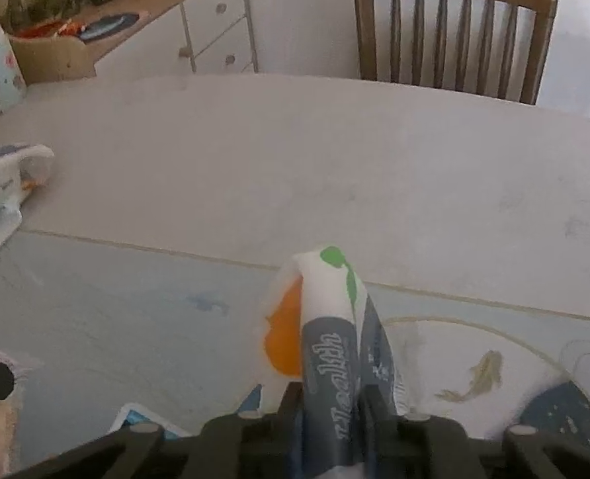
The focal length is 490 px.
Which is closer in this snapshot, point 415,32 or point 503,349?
point 503,349

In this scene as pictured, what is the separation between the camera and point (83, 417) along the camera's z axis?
0.293 metres

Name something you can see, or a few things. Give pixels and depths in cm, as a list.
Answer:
- counter (413, 172): 43.7 cm

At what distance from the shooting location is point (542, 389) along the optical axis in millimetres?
271

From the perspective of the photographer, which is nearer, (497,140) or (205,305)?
(205,305)

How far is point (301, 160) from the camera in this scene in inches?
18.35

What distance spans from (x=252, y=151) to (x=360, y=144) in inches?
4.22

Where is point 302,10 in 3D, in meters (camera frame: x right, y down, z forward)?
(0.010, -0.589, 1.170)

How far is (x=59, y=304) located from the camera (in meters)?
0.368

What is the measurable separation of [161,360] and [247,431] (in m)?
0.246

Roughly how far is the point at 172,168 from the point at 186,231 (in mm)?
101

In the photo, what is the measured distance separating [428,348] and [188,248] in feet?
0.675

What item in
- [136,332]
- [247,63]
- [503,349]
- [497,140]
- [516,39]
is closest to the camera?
[503,349]

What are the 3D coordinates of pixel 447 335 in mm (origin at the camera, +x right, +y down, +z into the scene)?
(101, 63, 311)

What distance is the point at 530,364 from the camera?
0.936ft

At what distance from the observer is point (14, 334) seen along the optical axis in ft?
1.151

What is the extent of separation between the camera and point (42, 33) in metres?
0.794

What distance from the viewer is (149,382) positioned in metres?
0.309
